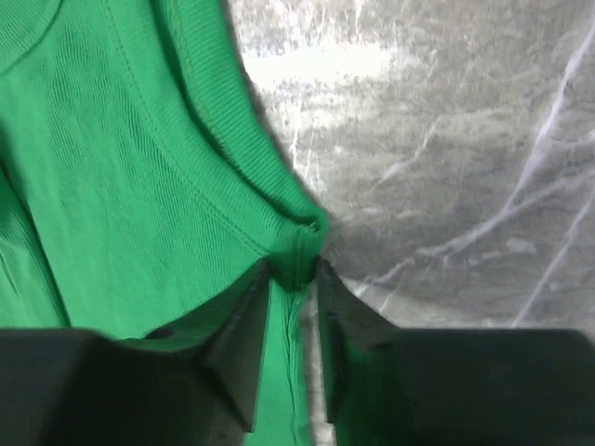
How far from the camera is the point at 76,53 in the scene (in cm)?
15.3

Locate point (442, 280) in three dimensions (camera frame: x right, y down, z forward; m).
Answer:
(0.052, 0.022, 0.138)

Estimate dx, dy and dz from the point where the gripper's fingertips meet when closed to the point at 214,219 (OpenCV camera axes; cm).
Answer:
(-3.4, -1.9, 0.9)

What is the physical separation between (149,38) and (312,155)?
0.076 metres

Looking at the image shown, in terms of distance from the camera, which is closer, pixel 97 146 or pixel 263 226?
pixel 263 226

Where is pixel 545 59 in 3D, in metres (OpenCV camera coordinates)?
(0.067, -0.046, 0.101)

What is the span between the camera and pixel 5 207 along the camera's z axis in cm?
20.6

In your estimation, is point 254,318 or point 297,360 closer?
point 254,318

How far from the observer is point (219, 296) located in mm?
101

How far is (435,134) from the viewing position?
119 millimetres

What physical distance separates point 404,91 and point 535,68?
3.7 centimetres

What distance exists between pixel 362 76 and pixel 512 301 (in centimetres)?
9.6

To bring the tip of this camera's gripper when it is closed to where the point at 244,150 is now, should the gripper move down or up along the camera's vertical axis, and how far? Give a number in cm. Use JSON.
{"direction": "up", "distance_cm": 4.6}

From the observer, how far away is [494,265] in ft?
0.421

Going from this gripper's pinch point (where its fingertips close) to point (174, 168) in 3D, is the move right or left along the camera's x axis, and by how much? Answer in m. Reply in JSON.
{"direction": "left", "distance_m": 0.051}

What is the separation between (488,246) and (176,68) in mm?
133

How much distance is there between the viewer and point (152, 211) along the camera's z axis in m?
0.171

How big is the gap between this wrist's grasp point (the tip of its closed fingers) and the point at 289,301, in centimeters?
2.0

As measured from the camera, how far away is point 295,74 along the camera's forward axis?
0.128 metres

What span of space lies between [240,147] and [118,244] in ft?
0.318

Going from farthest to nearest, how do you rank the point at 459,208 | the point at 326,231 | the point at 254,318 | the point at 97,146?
the point at 97,146 → the point at 326,231 → the point at 459,208 → the point at 254,318

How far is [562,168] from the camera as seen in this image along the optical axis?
110mm

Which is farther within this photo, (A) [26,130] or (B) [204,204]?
(A) [26,130]

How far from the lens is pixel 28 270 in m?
0.227

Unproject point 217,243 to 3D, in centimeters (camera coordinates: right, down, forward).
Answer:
(-3.9, 1.0, 16.4)

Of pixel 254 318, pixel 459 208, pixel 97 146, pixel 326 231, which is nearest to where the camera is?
pixel 254 318

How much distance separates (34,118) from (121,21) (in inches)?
3.04
